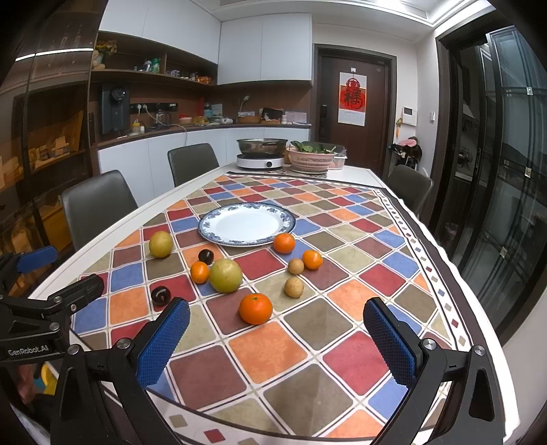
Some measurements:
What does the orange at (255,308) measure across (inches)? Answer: 1.6 inches
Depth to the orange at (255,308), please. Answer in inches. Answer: 9.2 inches
